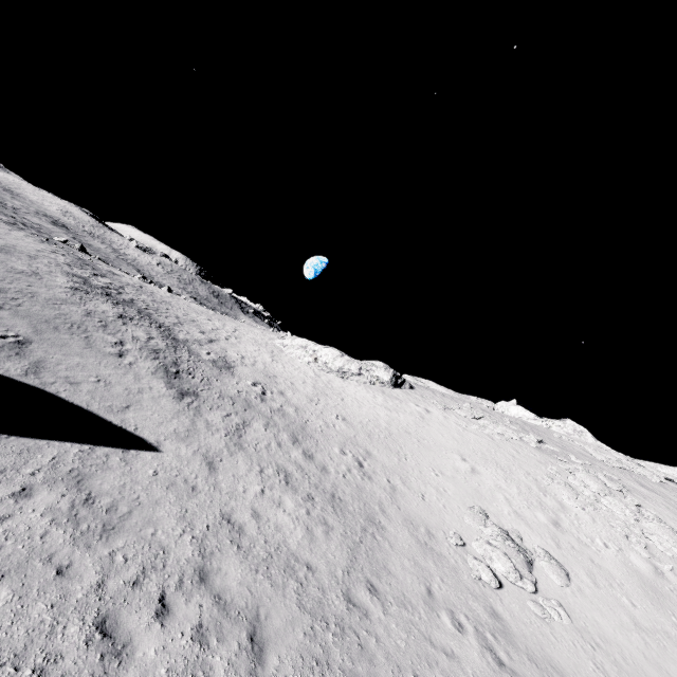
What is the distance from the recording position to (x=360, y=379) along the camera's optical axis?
3328cm

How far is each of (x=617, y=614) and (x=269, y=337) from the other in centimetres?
3687

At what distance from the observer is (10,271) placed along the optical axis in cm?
1831

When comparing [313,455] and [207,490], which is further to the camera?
[313,455]

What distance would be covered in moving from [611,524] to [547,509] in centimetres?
372

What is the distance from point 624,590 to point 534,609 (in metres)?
6.35

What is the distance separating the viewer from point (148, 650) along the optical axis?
233 inches

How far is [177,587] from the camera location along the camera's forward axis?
7.25 meters

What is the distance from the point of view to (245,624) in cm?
718

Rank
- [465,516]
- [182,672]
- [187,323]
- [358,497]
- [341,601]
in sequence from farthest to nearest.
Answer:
1. [187,323]
2. [465,516]
3. [358,497]
4. [341,601]
5. [182,672]

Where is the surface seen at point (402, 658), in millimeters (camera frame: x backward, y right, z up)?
(-8172, 1545, -7725)

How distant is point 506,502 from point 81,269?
3770 centimetres

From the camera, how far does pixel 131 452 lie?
10.6m

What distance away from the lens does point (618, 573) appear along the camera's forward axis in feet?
51.7

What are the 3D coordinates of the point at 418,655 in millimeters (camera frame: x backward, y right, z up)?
(-8461, 1996, -7919)

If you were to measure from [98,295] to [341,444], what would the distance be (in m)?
19.6

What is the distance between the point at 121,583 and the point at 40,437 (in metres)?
5.06

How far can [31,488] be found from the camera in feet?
25.2

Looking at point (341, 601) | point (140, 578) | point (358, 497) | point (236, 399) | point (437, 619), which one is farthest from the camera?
point (236, 399)

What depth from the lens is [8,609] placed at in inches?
215

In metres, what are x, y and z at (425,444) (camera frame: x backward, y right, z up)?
(-22.81, 5.88, -7.16)

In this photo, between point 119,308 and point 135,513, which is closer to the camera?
point 135,513

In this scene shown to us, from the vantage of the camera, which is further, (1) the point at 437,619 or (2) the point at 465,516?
(2) the point at 465,516
